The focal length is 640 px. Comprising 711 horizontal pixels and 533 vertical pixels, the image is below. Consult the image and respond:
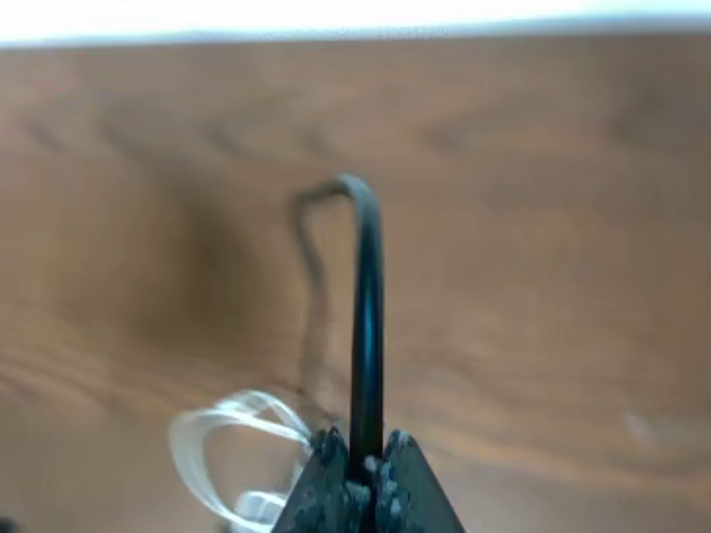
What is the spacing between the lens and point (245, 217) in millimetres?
525

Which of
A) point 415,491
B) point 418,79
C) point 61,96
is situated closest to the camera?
point 415,491

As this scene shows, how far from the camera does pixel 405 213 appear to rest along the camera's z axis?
0.49 metres

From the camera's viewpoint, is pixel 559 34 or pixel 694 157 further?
pixel 559 34

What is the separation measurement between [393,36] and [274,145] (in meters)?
0.14

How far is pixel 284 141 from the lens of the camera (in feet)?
1.76

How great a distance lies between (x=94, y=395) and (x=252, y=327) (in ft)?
0.47

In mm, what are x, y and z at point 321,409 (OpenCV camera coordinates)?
(-25, 104, 465)

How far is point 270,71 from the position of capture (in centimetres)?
56.1

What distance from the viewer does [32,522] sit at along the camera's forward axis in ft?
1.62

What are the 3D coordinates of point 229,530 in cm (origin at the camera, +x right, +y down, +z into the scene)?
(-9.1, 19.0, 45.6)

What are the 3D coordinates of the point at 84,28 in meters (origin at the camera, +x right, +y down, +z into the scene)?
(-0.272, -0.240, 0.633)

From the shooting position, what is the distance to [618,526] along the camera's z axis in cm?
39.8

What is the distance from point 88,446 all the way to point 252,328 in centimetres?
16.2

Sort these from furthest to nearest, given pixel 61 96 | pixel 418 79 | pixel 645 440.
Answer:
pixel 61 96
pixel 418 79
pixel 645 440

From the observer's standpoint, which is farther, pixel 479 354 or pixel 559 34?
pixel 559 34

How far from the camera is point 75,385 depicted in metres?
0.52

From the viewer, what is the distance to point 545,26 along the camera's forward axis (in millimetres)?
508

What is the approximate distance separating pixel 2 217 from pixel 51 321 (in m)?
0.12

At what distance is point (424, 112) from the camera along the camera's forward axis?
512mm

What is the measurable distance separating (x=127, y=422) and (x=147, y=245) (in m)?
0.15

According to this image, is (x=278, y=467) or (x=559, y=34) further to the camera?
(x=559, y=34)

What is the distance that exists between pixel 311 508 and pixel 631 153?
0.46 metres
